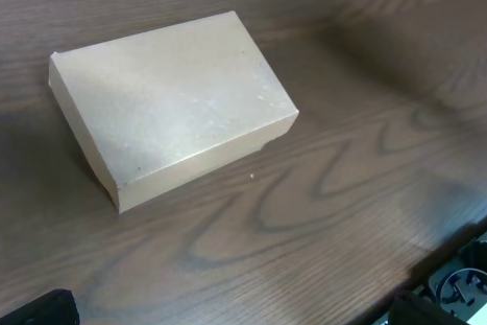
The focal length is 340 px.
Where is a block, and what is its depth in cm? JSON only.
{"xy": [172, 98], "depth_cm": 31.1}
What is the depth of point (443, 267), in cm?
43.2
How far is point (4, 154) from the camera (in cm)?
35.2
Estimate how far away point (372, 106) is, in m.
0.524
